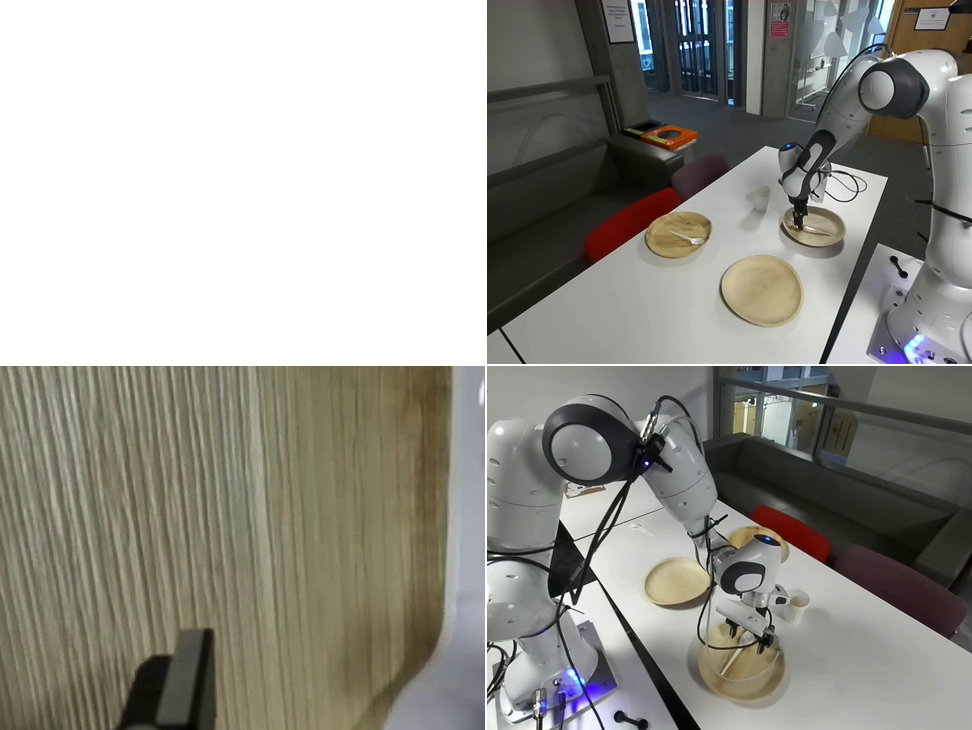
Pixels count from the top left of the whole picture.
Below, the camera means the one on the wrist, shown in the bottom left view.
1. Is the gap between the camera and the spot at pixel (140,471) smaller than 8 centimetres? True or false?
false
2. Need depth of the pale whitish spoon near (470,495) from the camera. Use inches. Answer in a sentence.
Relative to the camera, the pale whitish spoon near (470,495) sits at a depth of 6.7 inches.
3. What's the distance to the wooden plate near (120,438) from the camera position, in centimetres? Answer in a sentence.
Measured from the camera, the wooden plate near (120,438) is 18.2 centimetres away.
